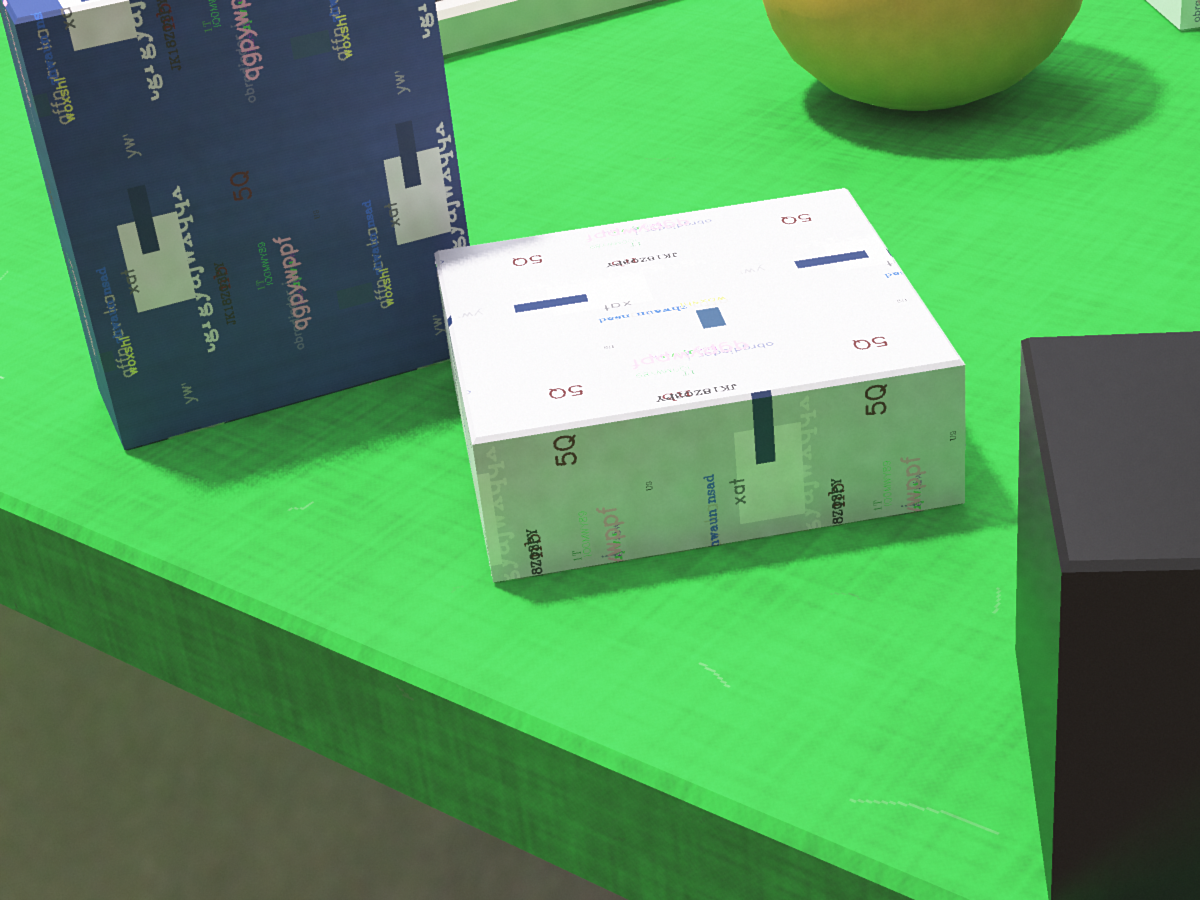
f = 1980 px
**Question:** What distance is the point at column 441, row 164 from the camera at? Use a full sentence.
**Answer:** Judging by eye, the point at column 441, row 164 is 37.9 centimeters from the camera.

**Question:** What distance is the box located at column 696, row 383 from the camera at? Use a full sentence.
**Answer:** Judging by eye, the box located at column 696, row 383 is 32.4 centimeters from the camera.

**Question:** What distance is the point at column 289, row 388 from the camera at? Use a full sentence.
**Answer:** Judging by eye, the point at column 289, row 388 is 38.8 centimeters from the camera.

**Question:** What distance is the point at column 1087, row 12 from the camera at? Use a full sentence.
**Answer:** Judging by eye, the point at column 1087, row 12 is 53.5 centimeters from the camera.

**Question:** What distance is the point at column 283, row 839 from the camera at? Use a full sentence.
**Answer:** Judging by eye, the point at column 283, row 839 is 103.4 centimeters from the camera.

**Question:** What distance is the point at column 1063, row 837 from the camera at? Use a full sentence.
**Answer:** Judging by eye, the point at column 1063, row 837 is 24.7 centimeters from the camera.

